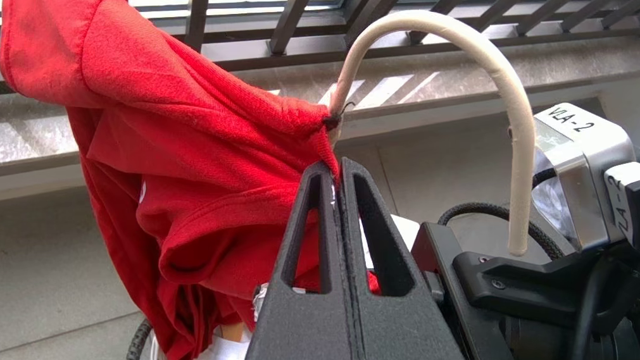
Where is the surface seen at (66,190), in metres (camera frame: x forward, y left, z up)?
(0.758, 0.487, -0.019)

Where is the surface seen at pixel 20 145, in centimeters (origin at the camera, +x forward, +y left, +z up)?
(52.6, 40.0, 4.6)

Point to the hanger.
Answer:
(518, 110)

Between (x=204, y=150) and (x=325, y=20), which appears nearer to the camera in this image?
(x=204, y=150)

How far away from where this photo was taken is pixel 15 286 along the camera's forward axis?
708 millimetres

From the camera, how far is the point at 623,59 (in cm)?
104.5

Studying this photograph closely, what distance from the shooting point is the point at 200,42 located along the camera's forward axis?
0.557m

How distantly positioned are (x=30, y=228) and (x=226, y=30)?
0.527 m

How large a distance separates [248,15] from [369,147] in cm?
50.4

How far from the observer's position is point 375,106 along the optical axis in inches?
29.36

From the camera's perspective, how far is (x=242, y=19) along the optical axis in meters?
0.646

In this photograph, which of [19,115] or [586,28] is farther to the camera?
[586,28]

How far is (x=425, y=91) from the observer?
31.29 inches

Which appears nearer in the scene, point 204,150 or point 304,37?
point 204,150

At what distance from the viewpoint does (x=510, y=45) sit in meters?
0.865

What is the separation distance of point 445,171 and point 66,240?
914mm

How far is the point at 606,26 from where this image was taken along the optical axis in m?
0.962

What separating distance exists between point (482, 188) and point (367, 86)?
0.579 meters
